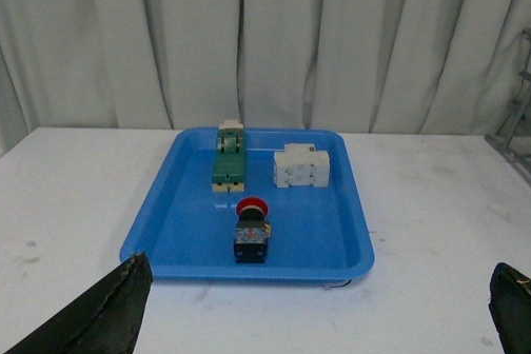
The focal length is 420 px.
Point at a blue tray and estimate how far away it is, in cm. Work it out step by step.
Position in the image: (183, 227)
Opposite edges: (145, 201), (361, 207)
Size in the image = √((361 - 145)² + (207 - 201)²) = 216 px
True size ≈ 25.7 cm
Distance from the camera = focal length · true size / size in the image = 420 · 25.7 / 216 = 50.0 cm
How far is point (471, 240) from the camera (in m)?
0.504
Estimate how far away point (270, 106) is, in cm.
69.7
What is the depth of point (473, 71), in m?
0.653
